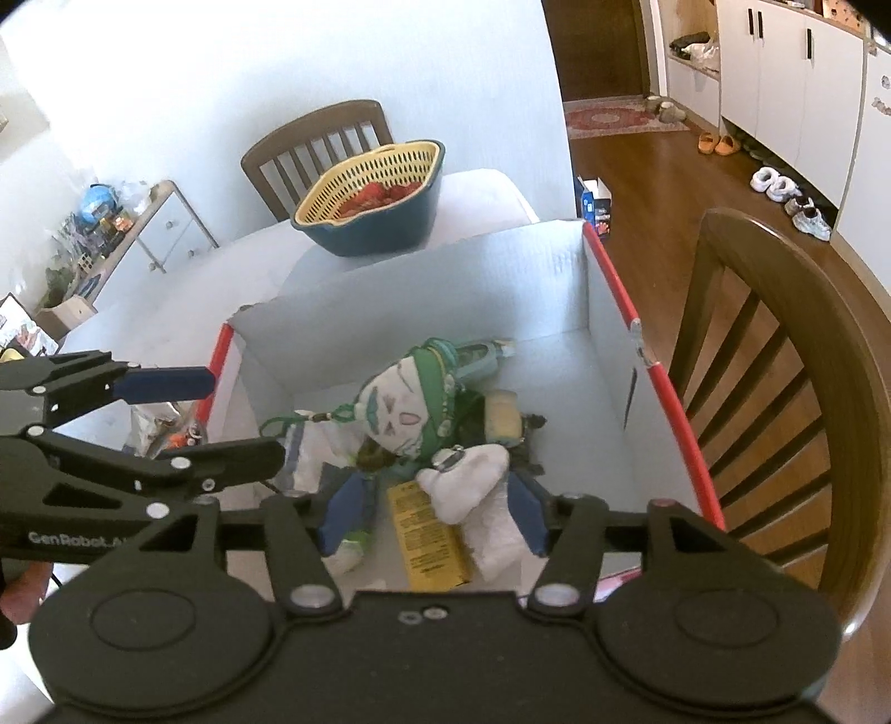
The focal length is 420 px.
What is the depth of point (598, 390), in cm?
29.7
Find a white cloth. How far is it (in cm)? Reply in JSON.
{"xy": [474, 479], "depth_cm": 22.1}
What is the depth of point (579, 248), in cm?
26.7
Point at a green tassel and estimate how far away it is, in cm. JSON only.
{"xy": [401, 407], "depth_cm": 24.1}
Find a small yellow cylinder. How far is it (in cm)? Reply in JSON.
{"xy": [502, 421], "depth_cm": 25.3}
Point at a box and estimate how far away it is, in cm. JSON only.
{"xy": [608, 399], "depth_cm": 29.0}
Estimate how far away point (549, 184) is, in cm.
128.5
